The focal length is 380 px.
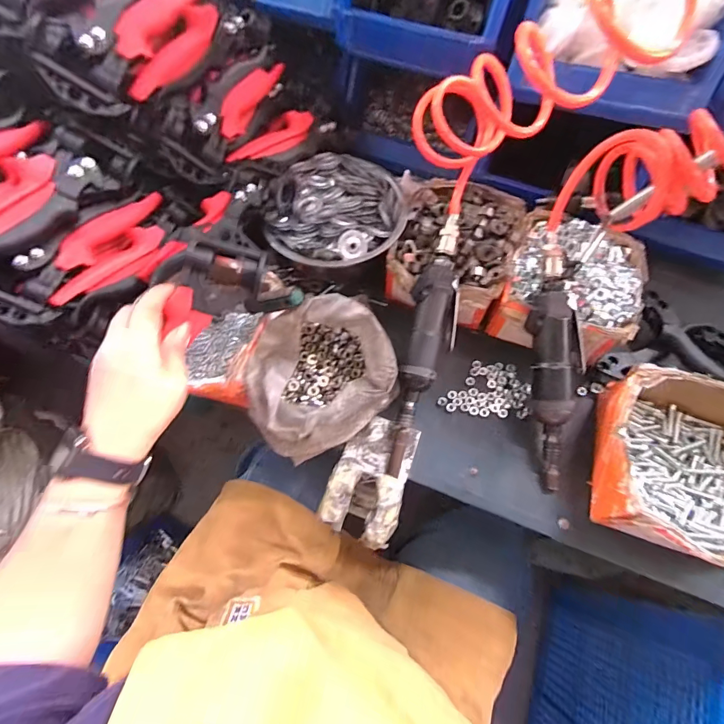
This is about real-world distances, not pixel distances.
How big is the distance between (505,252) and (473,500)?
0.287 meters

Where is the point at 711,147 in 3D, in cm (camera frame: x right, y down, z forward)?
(28.6, -17.5, 31.4)

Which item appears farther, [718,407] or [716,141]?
[718,407]

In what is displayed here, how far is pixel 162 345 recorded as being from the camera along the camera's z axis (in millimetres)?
341

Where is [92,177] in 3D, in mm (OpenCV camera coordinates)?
(-278, -191, 397)

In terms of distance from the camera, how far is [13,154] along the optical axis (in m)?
0.389

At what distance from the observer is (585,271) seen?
43.7cm

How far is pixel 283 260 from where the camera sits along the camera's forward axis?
532mm

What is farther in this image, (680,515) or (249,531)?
(249,531)

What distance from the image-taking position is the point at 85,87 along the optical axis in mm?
377

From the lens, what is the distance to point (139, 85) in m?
0.404

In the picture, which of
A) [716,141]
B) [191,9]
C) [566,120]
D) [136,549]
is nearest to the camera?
[716,141]

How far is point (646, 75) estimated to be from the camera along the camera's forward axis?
405 millimetres

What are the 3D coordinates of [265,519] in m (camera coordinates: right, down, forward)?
(-0.116, 0.189, 0.461)

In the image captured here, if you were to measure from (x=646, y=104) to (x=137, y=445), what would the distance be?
585 millimetres

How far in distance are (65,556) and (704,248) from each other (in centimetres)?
75.5

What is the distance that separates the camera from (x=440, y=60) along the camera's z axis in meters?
0.446

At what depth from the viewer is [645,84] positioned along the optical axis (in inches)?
15.94

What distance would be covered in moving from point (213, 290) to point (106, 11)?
29.7 cm

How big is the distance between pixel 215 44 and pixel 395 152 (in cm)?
26.1

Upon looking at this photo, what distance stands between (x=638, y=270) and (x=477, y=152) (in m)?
0.227

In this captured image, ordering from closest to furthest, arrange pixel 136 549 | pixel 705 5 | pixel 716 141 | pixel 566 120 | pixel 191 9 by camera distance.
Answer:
pixel 716 141 < pixel 705 5 < pixel 191 9 < pixel 566 120 < pixel 136 549

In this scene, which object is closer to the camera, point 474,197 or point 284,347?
point 284,347
